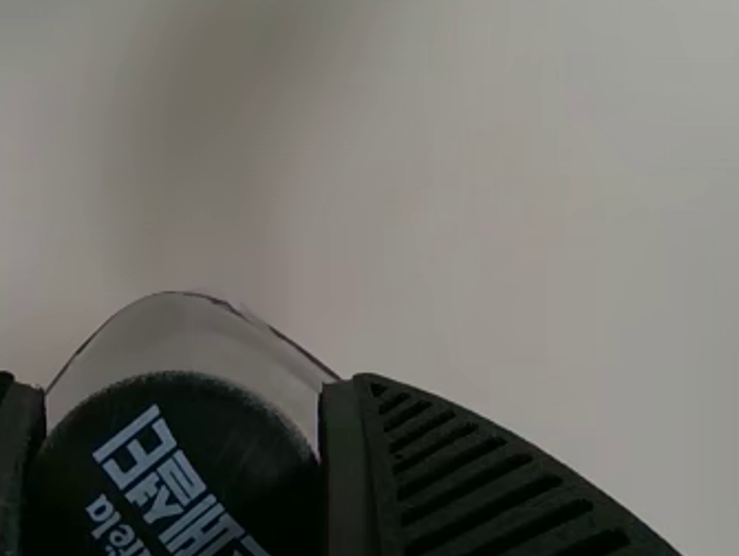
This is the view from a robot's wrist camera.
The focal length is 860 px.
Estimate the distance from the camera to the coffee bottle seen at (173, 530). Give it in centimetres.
Approximately 10.2 cm
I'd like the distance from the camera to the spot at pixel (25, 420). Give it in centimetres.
Approximately 10.6 cm
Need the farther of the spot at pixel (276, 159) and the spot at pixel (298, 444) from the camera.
The spot at pixel (276, 159)
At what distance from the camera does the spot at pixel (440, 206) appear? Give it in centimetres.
Approximately 33.3 cm
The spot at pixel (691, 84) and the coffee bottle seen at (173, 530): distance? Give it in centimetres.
Approximately 31.8 cm
